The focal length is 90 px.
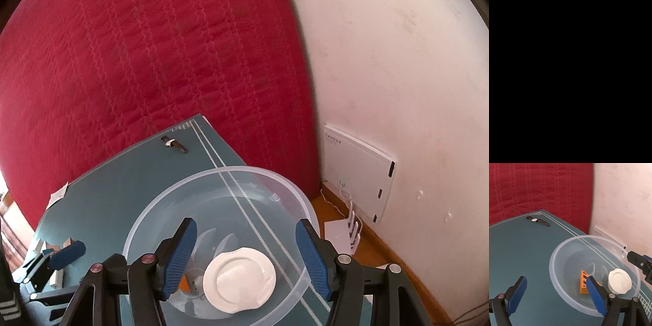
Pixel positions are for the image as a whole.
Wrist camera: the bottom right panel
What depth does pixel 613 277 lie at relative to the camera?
17.9 cm

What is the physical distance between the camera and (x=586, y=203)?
0.796m

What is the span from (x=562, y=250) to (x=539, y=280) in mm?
92

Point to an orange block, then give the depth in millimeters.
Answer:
(582, 285), 151 millimeters

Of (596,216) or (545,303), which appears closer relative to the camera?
(545,303)

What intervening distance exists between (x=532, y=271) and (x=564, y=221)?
0.299 meters

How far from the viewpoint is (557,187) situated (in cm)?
56.4

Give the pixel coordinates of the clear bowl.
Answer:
[556,252]

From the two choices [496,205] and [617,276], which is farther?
[496,205]

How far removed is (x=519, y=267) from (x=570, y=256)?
13.6 cm

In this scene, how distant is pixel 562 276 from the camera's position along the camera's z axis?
18.2 centimetres

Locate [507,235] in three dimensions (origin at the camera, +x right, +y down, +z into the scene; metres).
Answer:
(-0.259, -0.042, 0.312)

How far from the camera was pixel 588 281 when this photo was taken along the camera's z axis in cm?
10.4

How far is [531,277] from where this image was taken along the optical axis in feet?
0.602

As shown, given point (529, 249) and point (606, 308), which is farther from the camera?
point (529, 249)

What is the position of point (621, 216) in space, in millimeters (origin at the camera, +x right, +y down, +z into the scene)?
(432, -241, 649)

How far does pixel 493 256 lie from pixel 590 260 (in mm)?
299

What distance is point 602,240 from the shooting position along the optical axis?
27.8 cm

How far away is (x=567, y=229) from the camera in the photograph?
0.374 meters
